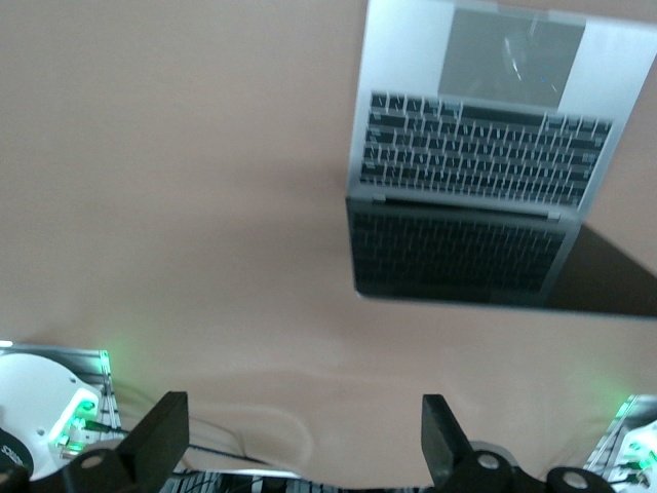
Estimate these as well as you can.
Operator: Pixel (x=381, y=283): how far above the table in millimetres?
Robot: 181 mm
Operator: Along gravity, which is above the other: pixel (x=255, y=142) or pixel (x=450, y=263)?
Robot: pixel (x=450, y=263)
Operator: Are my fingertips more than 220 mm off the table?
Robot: yes
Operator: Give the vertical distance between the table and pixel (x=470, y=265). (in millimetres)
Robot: 136 mm
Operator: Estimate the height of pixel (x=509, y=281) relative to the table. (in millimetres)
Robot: 157 mm
